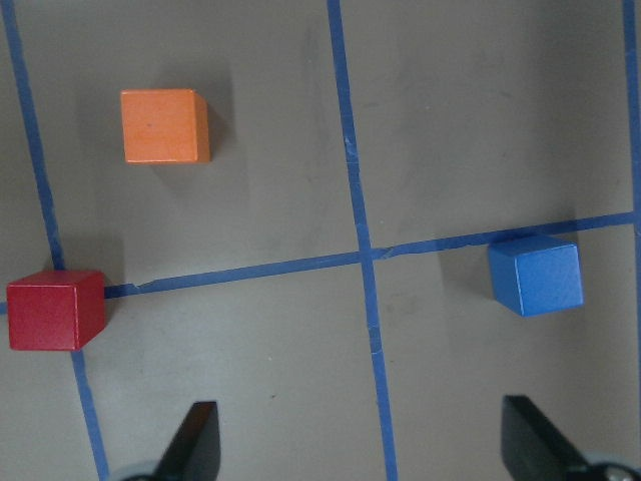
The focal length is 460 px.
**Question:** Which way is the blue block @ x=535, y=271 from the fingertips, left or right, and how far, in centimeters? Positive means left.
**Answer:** -14.4

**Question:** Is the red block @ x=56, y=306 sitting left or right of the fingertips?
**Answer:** left

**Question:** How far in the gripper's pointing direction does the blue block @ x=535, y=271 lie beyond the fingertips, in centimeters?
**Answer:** 18.4

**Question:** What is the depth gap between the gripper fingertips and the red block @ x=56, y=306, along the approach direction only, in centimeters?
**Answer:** 16.6

